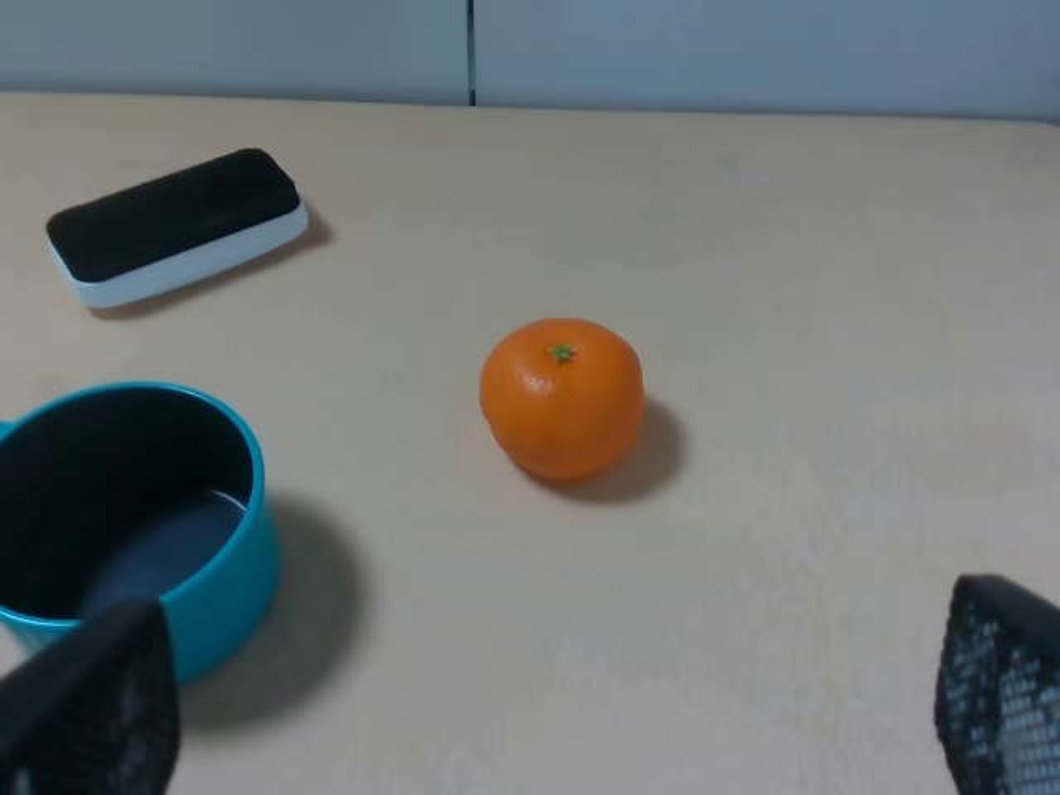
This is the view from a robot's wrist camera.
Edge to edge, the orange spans 2.9 inches.
